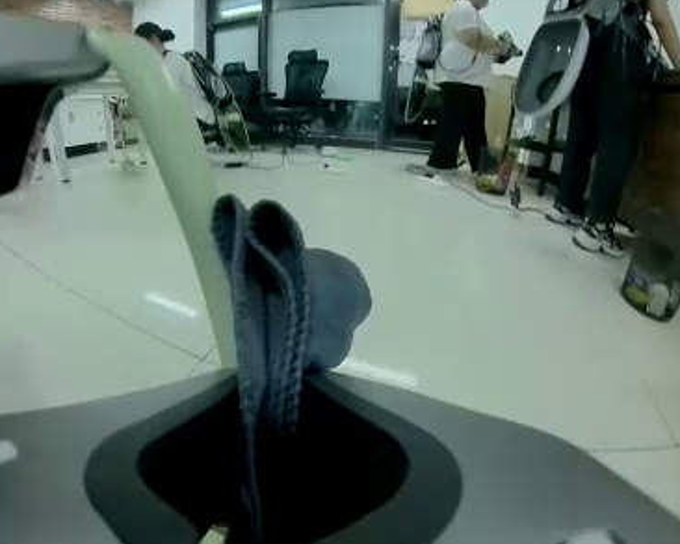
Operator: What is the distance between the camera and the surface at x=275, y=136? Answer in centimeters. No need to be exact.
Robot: About 308cm
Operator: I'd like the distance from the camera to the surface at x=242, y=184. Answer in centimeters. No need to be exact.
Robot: About 131cm
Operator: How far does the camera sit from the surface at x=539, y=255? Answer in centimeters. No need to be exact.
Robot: About 87cm
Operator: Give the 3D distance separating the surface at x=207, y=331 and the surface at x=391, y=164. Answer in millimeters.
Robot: About 2160mm
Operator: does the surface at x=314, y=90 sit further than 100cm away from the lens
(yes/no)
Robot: Yes
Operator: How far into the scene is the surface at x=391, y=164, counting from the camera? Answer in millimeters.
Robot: About 2243mm
